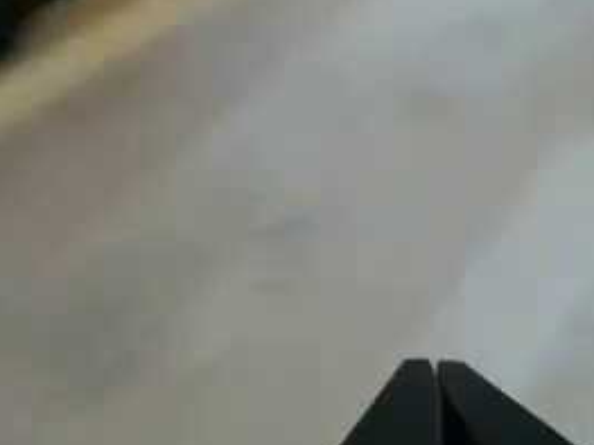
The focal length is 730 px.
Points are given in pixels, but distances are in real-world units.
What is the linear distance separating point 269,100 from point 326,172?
26 millimetres

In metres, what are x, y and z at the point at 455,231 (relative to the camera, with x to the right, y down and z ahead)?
(0.052, 0.003, 0.236)

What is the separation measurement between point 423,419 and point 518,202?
19.0 cm

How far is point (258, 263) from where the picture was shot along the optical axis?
19.3cm

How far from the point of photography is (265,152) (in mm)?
199

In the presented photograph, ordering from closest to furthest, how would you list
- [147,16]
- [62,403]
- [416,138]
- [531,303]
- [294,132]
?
[62,403] → [147,16] → [294,132] → [416,138] → [531,303]

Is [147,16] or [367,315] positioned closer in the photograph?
[147,16]

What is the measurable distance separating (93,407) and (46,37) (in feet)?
0.272

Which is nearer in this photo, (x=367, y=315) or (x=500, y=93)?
(x=367, y=315)

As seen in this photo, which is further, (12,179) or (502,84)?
(502,84)

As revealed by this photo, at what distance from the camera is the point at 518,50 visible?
0.270m

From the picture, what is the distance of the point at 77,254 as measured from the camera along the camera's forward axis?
0.168 metres

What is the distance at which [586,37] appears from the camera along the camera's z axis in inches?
11.74

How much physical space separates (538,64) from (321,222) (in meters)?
0.126

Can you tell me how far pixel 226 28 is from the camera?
0.652 ft

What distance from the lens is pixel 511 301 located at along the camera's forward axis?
0.248 m

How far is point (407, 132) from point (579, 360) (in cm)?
11.3

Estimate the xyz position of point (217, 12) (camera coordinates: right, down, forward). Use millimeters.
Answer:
(-20, -55, 198)

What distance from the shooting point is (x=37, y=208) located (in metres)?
0.164

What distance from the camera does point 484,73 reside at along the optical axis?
10.12 inches

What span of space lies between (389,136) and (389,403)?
0.487ft

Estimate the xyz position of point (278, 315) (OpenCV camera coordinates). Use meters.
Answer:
(-0.004, 0.025, 0.195)

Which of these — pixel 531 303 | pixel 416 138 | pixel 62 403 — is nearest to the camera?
pixel 62 403
